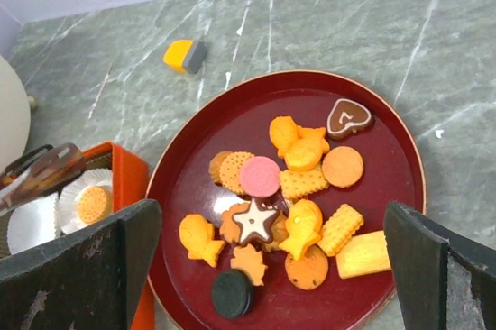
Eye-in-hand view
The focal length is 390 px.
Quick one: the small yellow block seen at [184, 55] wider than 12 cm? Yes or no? no
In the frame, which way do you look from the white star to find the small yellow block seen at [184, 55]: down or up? up
